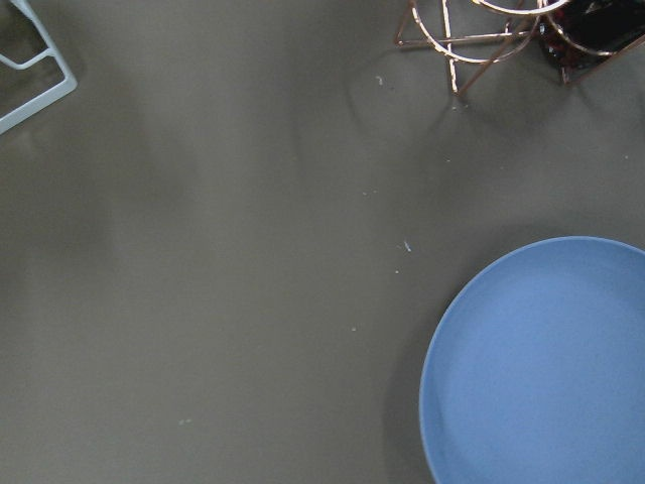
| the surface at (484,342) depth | 346 mm. |
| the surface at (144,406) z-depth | 335 mm. |
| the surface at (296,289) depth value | 345 mm. |
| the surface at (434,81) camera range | 359 mm. |
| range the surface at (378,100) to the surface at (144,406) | 284 mm. |
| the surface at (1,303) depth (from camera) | 335 mm. |
